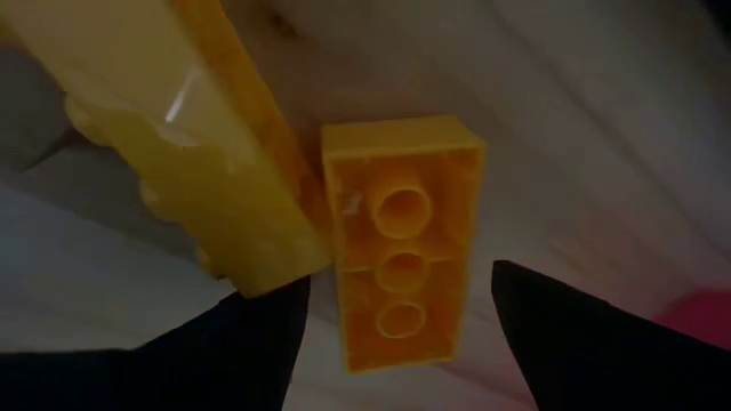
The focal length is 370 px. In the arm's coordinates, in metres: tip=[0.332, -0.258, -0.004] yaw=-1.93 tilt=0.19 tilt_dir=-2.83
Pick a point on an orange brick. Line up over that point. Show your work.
Orange brick: at (400, 246)
Going straight down, the gripper lands at: (404, 270)
Gap right in the image ~ -0.007 m
Gap up in the image ~ 0.023 m
Image right, in the arm's axes = (cos(yaw), sin(yaw)) = (cos(-1.93), sin(-1.93)) = (-0.352, -0.936)
Image up, in the arm's axes = (-sin(yaw), cos(yaw)) = (0.936, -0.352)
Move = gap right * image right + gap up * image up = -0.007 * (-0.352, -0.936) + 0.023 * (0.936, -0.352) = (0.024, -0.002) m
Goal = tip + move = (0.332, -0.258) + (0.024, -0.002) = (0.356, -0.260) m
Distance to move = sqrt(0.024**2 + (-0.002)**2) = 0.024 m
Lined up before moving (within 0.02 m)? 0.024 >= 0.02, so no
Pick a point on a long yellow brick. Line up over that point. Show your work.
Long yellow brick: at (229, 171)
Going straight down, the gripper lands at: (404, 270)
Gap right in the image ~ -0.036 m
Gap up in the image ~ 0.045 m
Image right, in the arm's axes = (cos(yaw), sin(yaw)) = (cos(-1.93), sin(-1.93)) = (-0.352, -0.936)
Image up, in the arm's axes = (-sin(yaw), cos(yaw)) = (0.936, -0.352)
Move = gap right * image right + gap up * image up = -0.036 * (-0.352, -0.936) + 0.045 * (0.936, -0.352) = (0.055, 0.018) m
Goal = tip + move = (0.332, -0.258) + (0.055, 0.018) = (0.387, -0.240) m
Distance to move = sqrt(0.055**2 + 0.018**2) = 0.058 m
Lined up before moving (within 0.02 m)? 0.058 >= 0.02, so no
